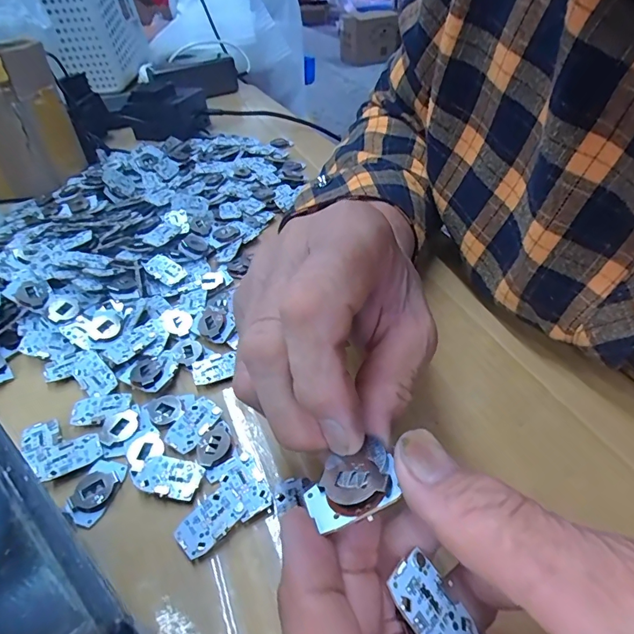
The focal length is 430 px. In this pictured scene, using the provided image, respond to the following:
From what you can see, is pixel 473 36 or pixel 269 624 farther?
pixel 473 36

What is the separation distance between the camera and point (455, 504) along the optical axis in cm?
10.9

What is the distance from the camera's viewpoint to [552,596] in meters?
0.09

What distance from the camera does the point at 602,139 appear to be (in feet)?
0.59

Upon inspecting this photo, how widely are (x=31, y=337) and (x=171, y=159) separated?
259 mm

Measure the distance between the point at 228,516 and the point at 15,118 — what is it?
39.6 cm

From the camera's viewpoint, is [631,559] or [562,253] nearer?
[631,559]

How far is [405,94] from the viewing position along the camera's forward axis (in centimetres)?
31.7

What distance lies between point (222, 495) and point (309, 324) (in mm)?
114

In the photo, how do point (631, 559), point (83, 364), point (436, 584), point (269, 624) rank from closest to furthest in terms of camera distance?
point (631, 559) < point (436, 584) < point (269, 624) < point (83, 364)

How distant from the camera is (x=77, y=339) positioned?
26.9 centimetres

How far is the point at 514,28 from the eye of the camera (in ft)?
0.67

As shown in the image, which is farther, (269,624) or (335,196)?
(335,196)

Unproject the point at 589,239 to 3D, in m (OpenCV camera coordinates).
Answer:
(0.128, -0.036, 0.203)

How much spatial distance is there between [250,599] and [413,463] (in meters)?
0.10

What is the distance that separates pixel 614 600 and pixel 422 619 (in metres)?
0.05

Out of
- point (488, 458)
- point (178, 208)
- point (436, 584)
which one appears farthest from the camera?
point (178, 208)

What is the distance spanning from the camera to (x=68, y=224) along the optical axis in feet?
1.12

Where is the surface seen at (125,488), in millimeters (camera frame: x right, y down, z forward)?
(-91, 81, 204)

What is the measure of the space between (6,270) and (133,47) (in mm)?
647

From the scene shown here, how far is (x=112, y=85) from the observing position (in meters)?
0.75

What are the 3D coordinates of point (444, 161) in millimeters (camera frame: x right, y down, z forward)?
(80, -97, 270)

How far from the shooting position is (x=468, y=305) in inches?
10.76
